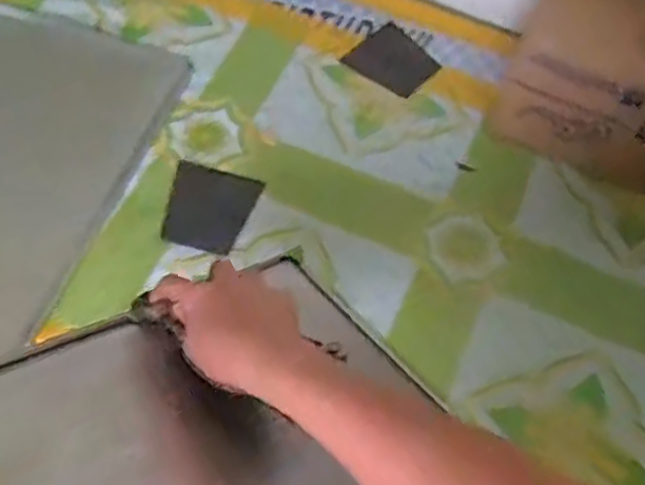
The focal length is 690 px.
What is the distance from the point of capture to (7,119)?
788 mm

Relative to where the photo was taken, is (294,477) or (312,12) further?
(312,12)

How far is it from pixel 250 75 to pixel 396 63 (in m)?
0.185

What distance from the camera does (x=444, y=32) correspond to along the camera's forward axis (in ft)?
2.789

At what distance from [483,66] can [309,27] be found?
0.731 feet

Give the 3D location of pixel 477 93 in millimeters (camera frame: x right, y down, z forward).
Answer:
(185, -177, 813)

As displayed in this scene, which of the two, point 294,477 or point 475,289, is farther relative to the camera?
point 475,289

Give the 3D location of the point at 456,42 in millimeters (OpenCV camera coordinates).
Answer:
(166, -246, 845)

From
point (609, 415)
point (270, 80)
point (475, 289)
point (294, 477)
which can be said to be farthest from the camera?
point (270, 80)

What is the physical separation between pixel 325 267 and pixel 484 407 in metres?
0.205

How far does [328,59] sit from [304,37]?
0.057 metres

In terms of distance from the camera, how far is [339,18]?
0.880 meters

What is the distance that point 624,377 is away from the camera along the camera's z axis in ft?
2.124

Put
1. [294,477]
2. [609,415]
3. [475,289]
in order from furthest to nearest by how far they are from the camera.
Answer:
[475,289] > [609,415] > [294,477]

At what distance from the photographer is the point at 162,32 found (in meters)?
0.848

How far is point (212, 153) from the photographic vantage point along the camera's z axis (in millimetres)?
755

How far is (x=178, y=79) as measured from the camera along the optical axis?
80.4 cm

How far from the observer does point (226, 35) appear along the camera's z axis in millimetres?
854

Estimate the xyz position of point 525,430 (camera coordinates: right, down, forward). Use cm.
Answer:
(18.4, 17.1, 62.1)

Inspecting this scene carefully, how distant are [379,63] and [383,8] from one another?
73 mm

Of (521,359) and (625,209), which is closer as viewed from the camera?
(521,359)

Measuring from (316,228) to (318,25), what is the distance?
1.001 ft

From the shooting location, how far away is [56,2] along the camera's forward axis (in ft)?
2.804
